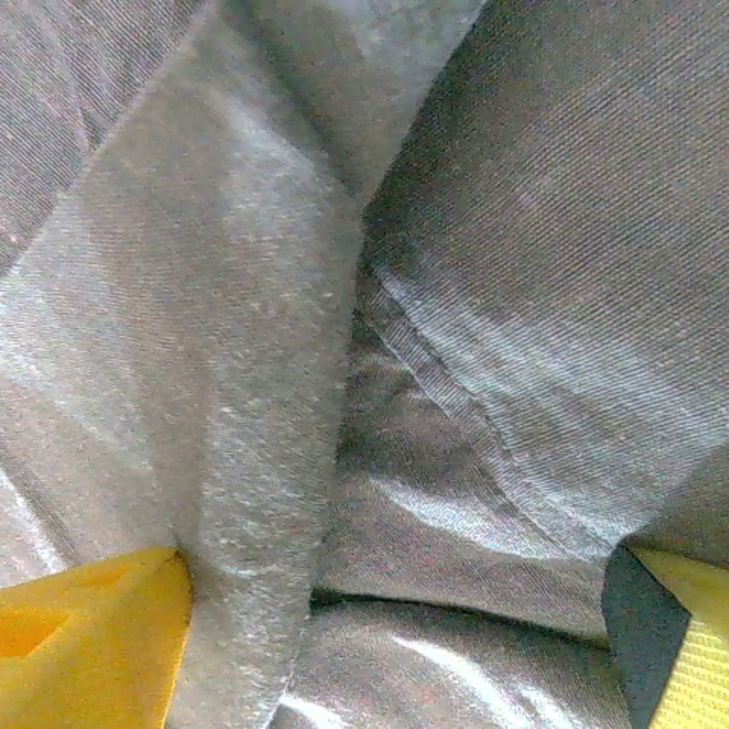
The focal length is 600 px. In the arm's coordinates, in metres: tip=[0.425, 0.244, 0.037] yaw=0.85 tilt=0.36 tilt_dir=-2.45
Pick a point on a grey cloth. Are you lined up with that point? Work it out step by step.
Grey cloth: pixel (612, 289)
Spot straight below the gripper: (431, 516)
Offset right in the picture ≈ 0.025 m
Offset up in the picture ≈ 0.044 m
Picture right, in the arm's axes = (cos(yaw), sin(yaw)) = (cos(0.85), sin(0.85)) = (0.660, 0.751)
Picture up, in the arm's axes = (-sin(yaw), cos(yaw)) = (-0.751, 0.660)
Move = offset right · picture right + offset up · picture up = 0.025 · (0.660, 0.751) + 0.044 · (-0.751, 0.660) = (-0.017, 0.048) m
Goal = tip + move = (0.425, 0.244) + (-0.017, 0.048) = (0.408, 0.292) m
Distance to move = √((-0.017)² + 0.048²) = 0.051 m
Lined up (within 0.02 m)? 0.051 ≥ 0.02, so no
